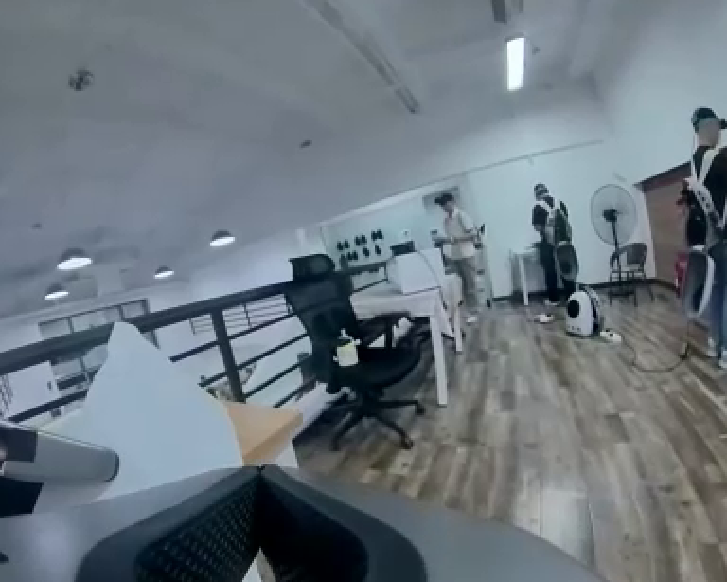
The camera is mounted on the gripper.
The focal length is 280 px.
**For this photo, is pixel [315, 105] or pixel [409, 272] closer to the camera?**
Pixel [409, 272].

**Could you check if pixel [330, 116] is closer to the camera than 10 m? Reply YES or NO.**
YES.

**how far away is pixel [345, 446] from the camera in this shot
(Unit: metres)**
Approx. 1.59 m.

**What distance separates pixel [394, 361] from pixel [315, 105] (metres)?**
Approx. 4.00 m.

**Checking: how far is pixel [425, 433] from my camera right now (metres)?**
Approx. 1.67 m.

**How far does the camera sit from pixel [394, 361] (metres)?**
Approx. 1.71 m.

